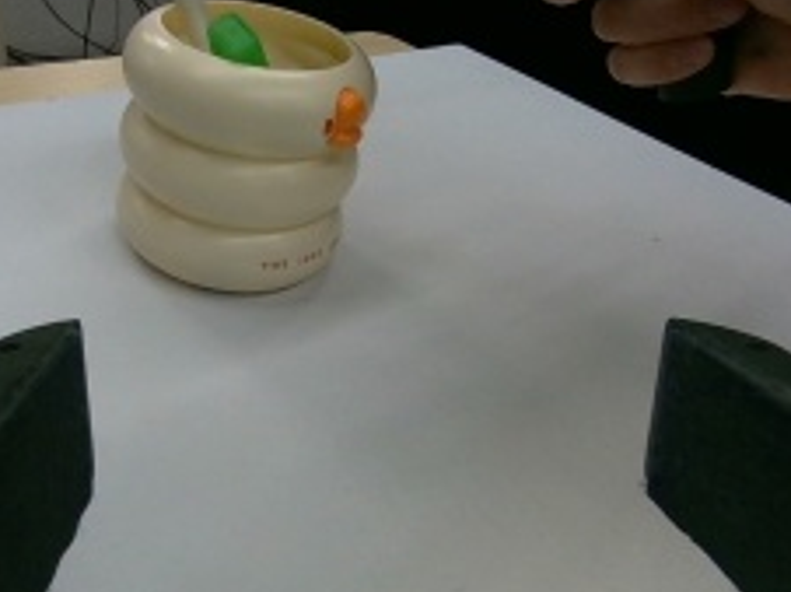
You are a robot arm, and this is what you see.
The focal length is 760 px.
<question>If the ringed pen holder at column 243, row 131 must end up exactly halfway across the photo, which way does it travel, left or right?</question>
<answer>Right.</answer>
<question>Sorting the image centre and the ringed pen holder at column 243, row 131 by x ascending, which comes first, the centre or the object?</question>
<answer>The object.</answer>
